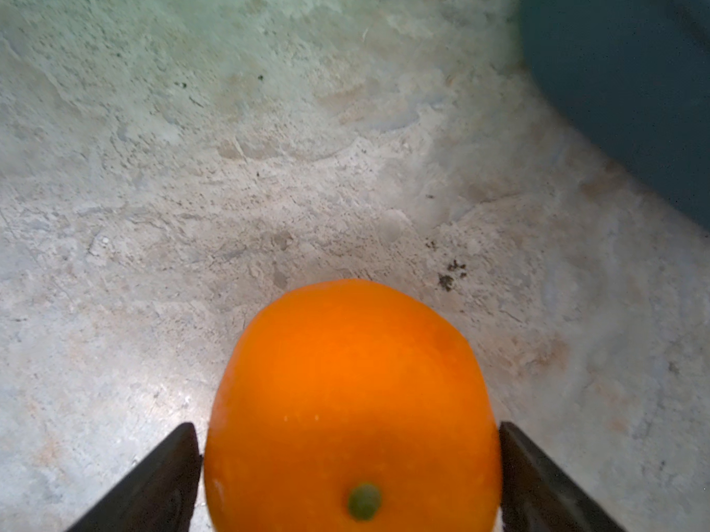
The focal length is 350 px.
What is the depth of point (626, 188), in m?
0.133
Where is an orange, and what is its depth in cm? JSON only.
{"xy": [355, 433], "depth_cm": 6.9}
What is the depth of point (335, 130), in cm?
13.1
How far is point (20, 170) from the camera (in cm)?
12.7
